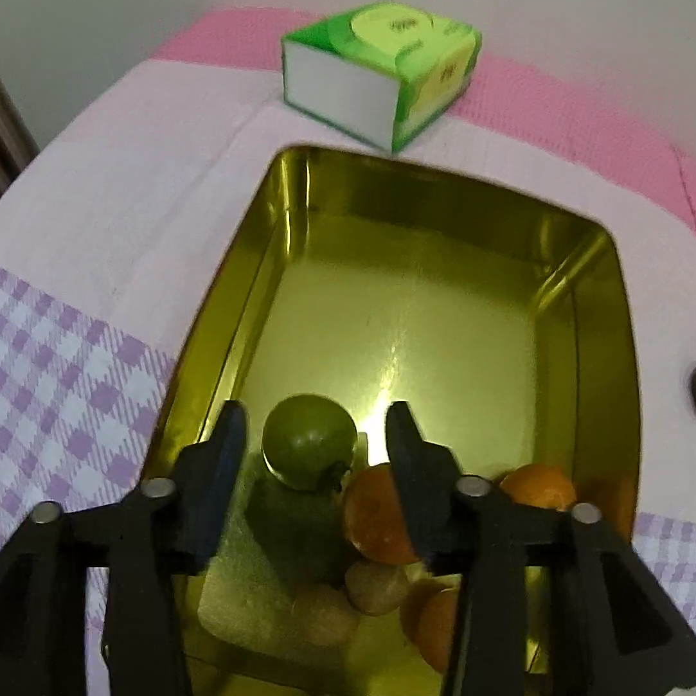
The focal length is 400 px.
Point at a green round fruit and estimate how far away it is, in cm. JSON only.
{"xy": [310, 434], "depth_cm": 12.9}
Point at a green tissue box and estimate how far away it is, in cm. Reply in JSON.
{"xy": [377, 72], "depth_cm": 20.0}
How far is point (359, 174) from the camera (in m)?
0.184
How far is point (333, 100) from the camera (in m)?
0.237
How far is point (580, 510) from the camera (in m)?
0.062
